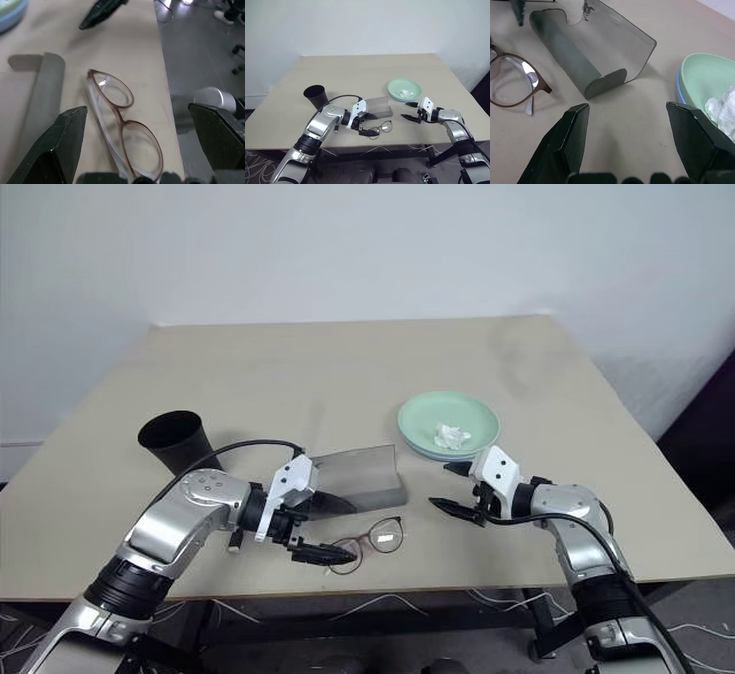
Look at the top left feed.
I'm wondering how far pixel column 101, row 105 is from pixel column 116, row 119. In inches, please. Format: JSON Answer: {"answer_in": 0.9}
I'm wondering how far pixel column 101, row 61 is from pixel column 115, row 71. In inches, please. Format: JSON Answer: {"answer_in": 1.0}
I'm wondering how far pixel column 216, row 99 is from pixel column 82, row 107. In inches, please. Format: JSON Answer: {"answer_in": 12.6}
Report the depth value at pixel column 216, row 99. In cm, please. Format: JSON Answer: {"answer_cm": 32.0}
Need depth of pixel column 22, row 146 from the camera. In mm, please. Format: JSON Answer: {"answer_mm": 104}
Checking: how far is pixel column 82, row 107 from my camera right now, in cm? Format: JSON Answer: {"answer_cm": 9.6}
